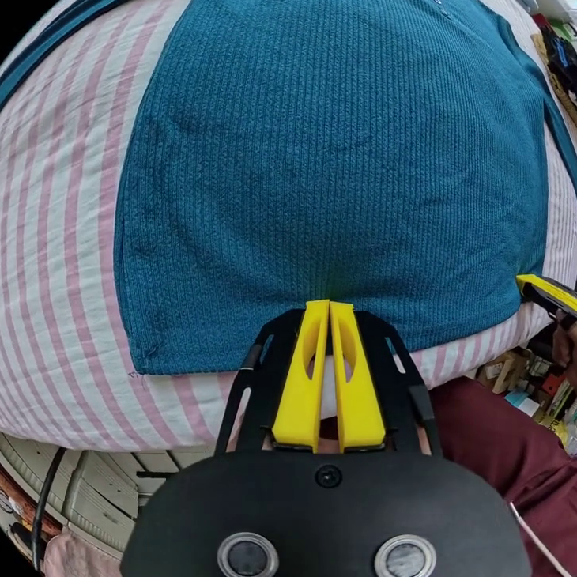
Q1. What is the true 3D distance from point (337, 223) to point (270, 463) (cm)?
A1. Approx. 10.6 cm.

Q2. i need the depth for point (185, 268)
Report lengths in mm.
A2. Approx. 116 mm.

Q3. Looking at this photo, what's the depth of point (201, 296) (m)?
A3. Approx. 0.121 m.

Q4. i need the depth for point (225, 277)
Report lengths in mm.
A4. Approx. 118 mm.

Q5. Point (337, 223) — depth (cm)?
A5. Approx. 11.1 cm.

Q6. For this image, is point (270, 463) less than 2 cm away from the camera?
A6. No.

